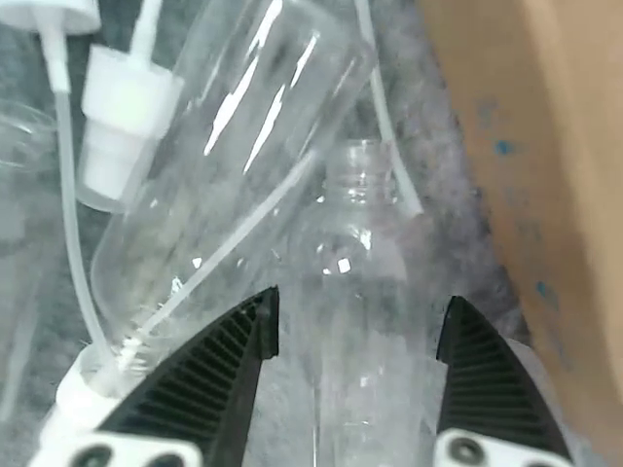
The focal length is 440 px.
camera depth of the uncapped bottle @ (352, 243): 0.148m.
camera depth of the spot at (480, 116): 0.121m.
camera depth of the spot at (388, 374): 0.161m.
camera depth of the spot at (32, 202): 0.135m.
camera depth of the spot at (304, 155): 0.140m.
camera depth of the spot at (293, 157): 0.140m.
